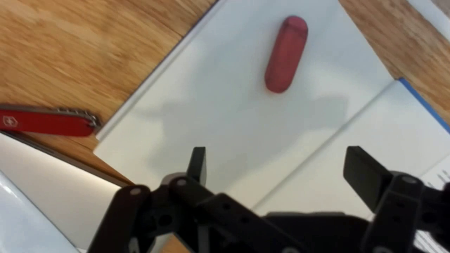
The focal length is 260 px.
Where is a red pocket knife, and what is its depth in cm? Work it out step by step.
Pixel: (45, 121)
Endpoints: (48, 134), (51, 108)
Apparent size = sqrt((51 - 48)^2 + (134 - 108)^2) = 26 px
Actual size: about 2.4 cm
Distance from the camera = focal length * actual size / apparent size = 260 * 2.4 / 26 = 24.0 cm
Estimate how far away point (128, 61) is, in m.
0.229
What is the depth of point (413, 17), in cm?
23.8
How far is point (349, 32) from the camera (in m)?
0.223
